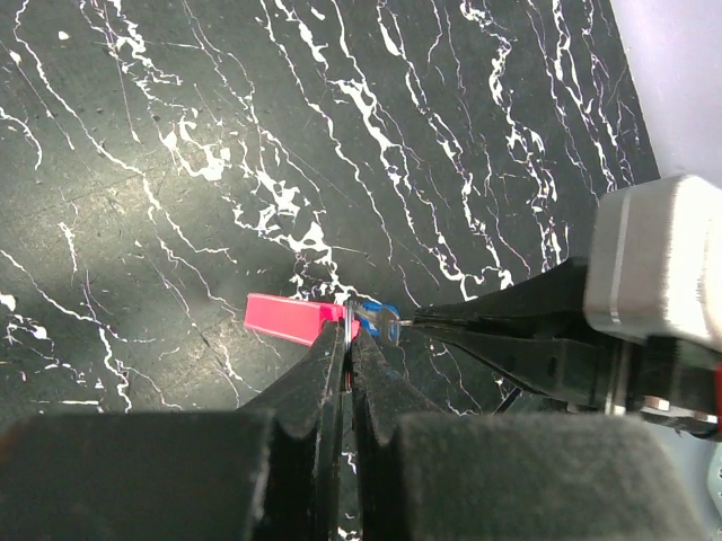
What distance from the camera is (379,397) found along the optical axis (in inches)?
3.22

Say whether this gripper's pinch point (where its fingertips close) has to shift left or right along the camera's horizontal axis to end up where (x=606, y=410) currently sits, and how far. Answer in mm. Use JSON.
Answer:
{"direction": "right", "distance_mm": 92}

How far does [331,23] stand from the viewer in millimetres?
325

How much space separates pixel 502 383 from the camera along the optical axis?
0.430 m

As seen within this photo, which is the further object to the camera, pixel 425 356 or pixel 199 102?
pixel 425 356

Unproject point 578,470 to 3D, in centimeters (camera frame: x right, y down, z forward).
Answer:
(1.6, 1.4, 3.1)

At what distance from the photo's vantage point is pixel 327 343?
11.6 cm

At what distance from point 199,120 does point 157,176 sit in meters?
0.045

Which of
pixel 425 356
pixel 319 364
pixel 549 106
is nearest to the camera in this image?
pixel 319 364

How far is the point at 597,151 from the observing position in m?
0.510

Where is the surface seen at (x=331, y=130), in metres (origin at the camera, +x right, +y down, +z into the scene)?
(-0.016, -0.106, 0.327)

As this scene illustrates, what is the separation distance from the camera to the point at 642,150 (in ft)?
1.855

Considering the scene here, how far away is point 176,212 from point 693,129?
2.131 ft

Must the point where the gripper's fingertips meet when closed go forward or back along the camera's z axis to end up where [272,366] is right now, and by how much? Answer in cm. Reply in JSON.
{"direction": "forward", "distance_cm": 15.6}

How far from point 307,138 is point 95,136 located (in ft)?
0.439

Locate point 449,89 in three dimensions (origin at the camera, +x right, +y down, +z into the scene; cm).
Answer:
(8.5, -16.2, 38.8)

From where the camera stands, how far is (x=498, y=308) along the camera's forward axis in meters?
0.213

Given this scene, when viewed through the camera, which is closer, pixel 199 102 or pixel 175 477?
pixel 175 477

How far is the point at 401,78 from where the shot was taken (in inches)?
14.17

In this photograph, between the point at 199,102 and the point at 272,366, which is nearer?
the point at 199,102

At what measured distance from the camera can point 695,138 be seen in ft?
1.900

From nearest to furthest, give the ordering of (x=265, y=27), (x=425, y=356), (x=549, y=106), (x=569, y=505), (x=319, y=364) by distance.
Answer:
(x=569, y=505) → (x=319, y=364) → (x=265, y=27) → (x=425, y=356) → (x=549, y=106)

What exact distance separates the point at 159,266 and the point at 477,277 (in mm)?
273

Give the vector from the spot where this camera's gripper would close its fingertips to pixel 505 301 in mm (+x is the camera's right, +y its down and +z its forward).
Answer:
(75, -6, 62)

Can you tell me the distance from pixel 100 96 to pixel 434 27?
0.896 ft

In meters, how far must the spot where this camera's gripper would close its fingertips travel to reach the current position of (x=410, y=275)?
0.224

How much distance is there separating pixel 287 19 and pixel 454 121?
0.165 meters
